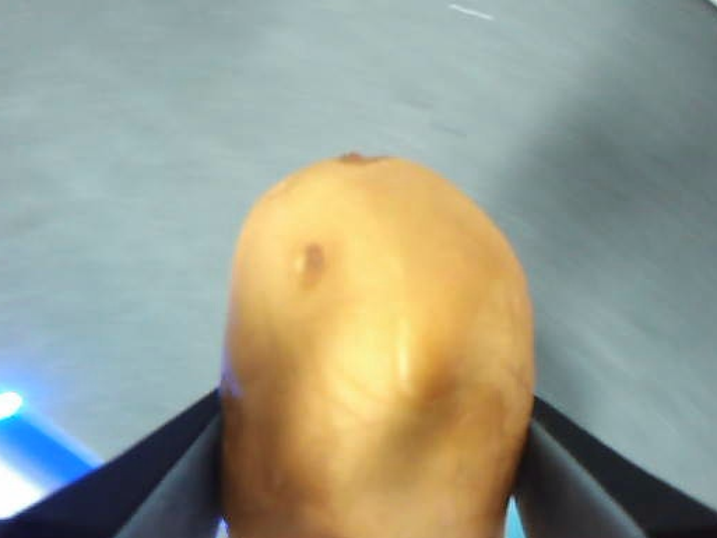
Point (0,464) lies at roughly 13 inches from the camera.
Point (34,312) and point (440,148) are 9 inches apart.
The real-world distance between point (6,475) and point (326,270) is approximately 13 inches.
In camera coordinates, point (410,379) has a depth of 3 inches.
